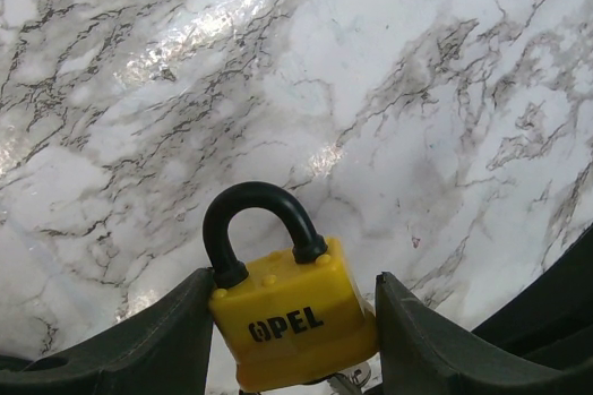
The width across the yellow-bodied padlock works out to 1.7in.
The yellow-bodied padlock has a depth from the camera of 5.2in.
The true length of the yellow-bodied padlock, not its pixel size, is 2.5in.
